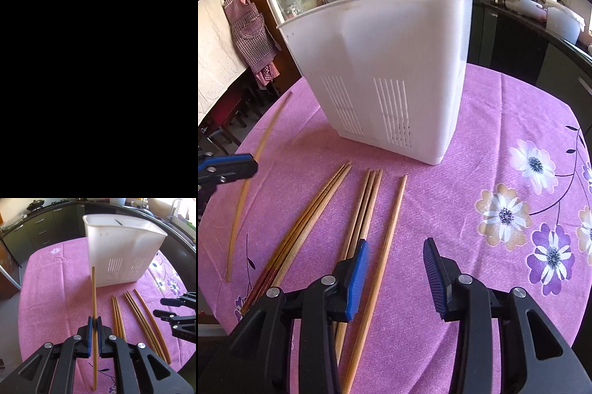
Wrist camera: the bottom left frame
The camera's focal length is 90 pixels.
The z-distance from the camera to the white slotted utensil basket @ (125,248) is 12.7 cm.
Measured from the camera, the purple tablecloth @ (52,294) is 21.9 cm away.
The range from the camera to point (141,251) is 13.9 cm.
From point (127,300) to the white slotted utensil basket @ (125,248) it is 12.8 cm.
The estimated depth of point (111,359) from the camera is 16.0 cm.
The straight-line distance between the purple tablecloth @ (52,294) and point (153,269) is 32.8 cm.
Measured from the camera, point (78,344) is 7.3 cm away.
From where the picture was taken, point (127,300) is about 21.8 cm away.
